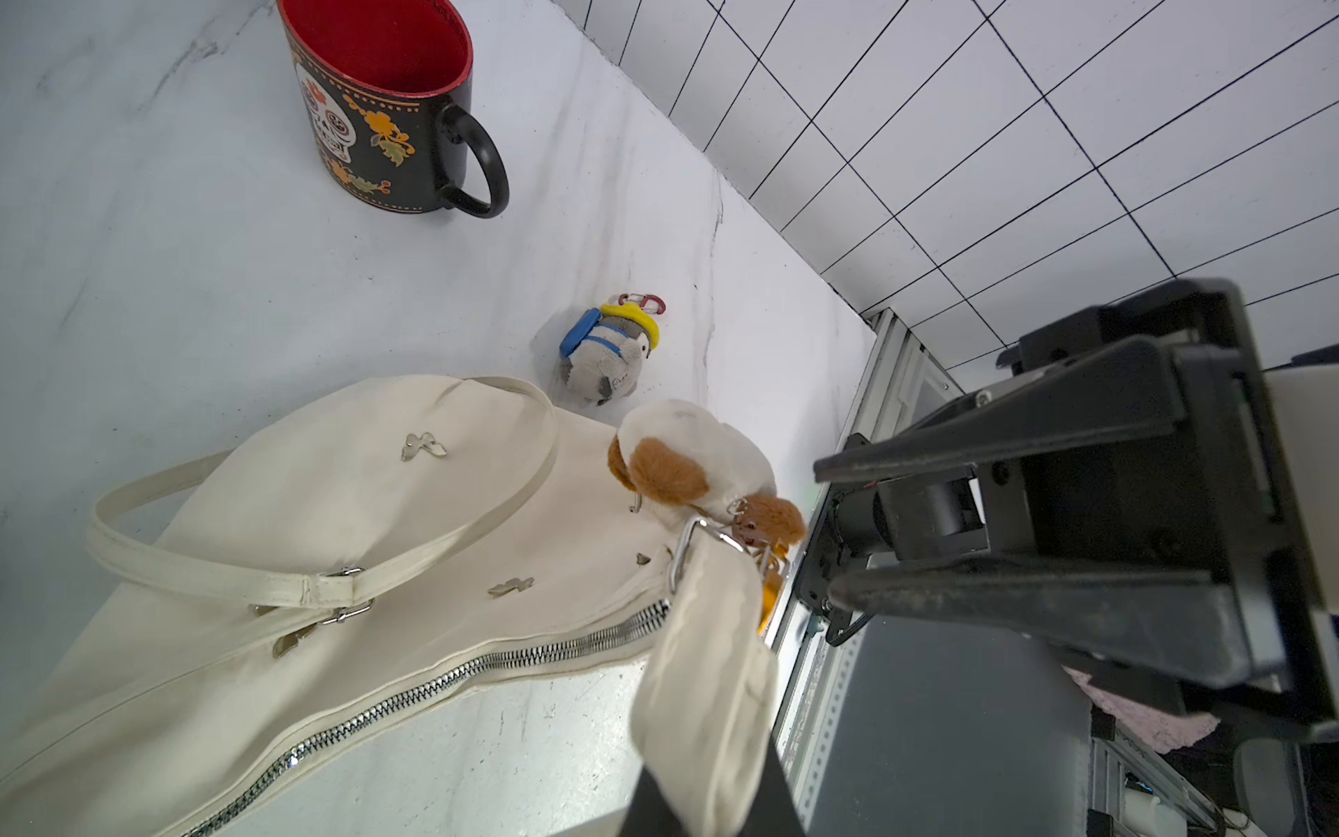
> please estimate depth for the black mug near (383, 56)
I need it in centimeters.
31.9cm
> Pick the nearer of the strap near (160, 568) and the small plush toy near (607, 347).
the strap
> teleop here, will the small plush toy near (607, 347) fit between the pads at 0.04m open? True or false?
false
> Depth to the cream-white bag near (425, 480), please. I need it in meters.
0.312m
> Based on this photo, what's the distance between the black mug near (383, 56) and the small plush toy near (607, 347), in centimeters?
23.4cm
